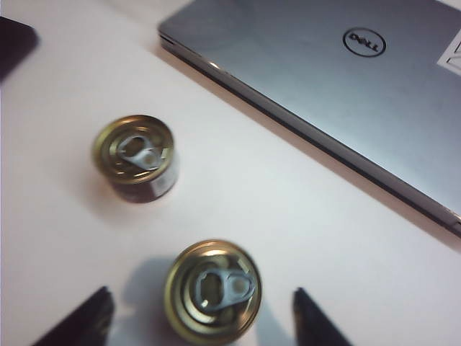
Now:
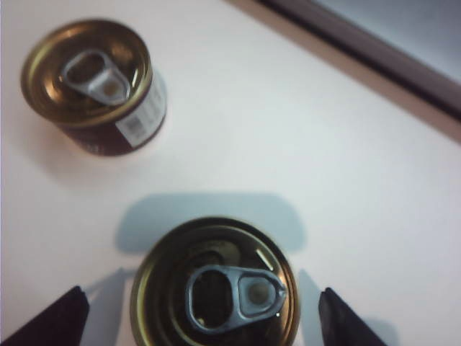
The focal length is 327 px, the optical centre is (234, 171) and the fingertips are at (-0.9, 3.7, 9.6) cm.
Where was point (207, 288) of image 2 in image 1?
[209, 284]
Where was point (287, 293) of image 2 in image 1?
[256, 286]
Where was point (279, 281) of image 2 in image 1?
[251, 278]
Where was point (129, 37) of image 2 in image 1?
[161, 127]
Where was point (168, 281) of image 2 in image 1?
[185, 278]
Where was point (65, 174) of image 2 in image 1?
[108, 215]
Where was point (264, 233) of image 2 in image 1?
[243, 250]
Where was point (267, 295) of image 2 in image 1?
[244, 287]
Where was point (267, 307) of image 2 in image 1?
[244, 294]
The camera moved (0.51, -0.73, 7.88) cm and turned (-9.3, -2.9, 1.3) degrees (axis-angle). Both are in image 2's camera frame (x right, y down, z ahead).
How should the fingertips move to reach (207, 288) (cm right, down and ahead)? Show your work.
Same point in image 1: (209, 284)
Lens distortion: small
Corrected for the turn = (209, 284) rotated by (9.3, 2.9, -1.3) degrees = (228, 227)
Parallax in y = 227 - 288 = -61 px
Pixels from centre = 227 - 171 = 56 px
Depth = (focal length * move down - pixels from centre * move ahead) / parallax = (327 * (-0.73) - 56 * 7.88) / (-61) = (-238.71 - 441.28) / (-61) = -679.99 / (-61) = 11.1 cm
Right of the camera = (x - centre x) * depth / focal length = (207 - 234) * 11.1 / 327 = -0.9 cm
Down from the camera = (y - centre y) * depth / focal length = (288 - 171) * 11.1 / 327 = 4.0 cm
From the fingertips = (right, down, depth) - fingertips = (-0.9, 4.0, 11.1) - (-0.9, 3.7, 9.6) = (0.0, 0.3, 1.5) cm
Between the fingers? maybe
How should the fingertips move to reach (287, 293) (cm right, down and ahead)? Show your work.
Same point in image 1: (256, 286)
Lens distortion: small
Corrected for the turn = (256, 286) rotated by (9.3, 2.9, -1.3) degrees = (273, 229)
Parallax in y = 229 - 293 = -64 px
Pixels from centre = 229 - 171 = 58 px
Depth = (focal length * move down - pixels from centre * move ahead) / parallax = (327 * (-0.73) - 58 * 7.88) / (-64) = (-238.71 - 457.04) / (-64) = -695.75 / (-64) = 10.9 cm
Right of the camera = (x - centre x) * depth / focal length = (287 - 234) * 10.9 / 327 = 1.8 cm
Down from the camera = (y - centre y) * depth / focal length = (293 - 171) * 10.9 / 327 = 4.1 cm
From the fingertips = (right, down, depth) - fingertips = (1.8, 4.1, 10.9) - (-0.9, 3.7, 9.6) = (2.7, 0.4, 1.3) cm
Between the fingers? maybe
